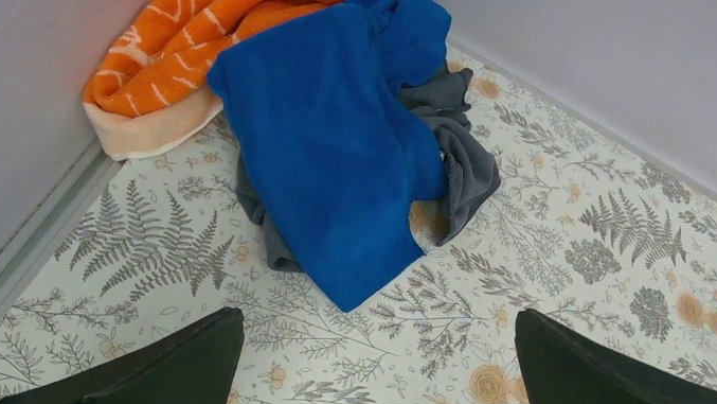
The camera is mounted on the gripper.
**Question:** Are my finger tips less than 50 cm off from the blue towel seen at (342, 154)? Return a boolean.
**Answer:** true

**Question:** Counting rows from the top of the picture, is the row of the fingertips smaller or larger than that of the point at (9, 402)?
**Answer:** smaller

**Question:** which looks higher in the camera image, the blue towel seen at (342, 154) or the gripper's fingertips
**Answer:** the blue towel seen at (342, 154)

